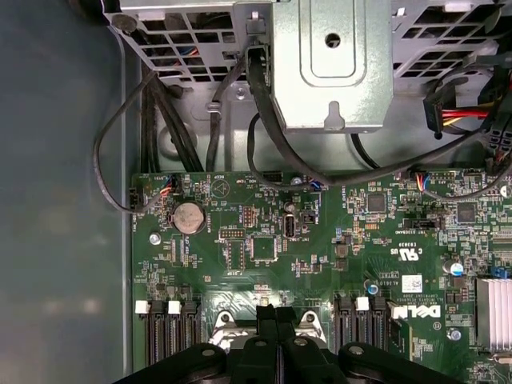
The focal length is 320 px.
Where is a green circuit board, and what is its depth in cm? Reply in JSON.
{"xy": [305, 250], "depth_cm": 20.8}
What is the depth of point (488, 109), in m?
0.149
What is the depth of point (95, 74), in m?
0.174
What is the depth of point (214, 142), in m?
0.225
